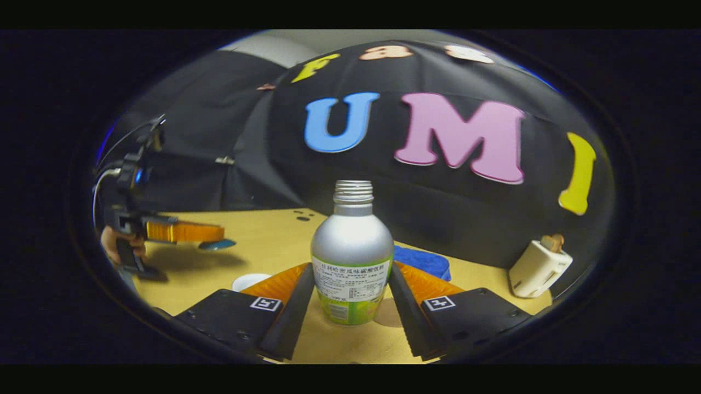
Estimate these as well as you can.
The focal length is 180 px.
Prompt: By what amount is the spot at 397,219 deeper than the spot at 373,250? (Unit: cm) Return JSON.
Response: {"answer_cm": 43.0}

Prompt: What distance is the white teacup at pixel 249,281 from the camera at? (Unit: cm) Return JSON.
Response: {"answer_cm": 17.9}

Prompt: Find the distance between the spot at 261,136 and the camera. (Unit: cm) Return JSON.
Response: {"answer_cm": 59.5}

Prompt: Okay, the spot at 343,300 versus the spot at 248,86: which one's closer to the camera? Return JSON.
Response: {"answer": "spot at 343,300"}

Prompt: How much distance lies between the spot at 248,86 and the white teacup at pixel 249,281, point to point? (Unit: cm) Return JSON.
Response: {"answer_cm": 79.5}

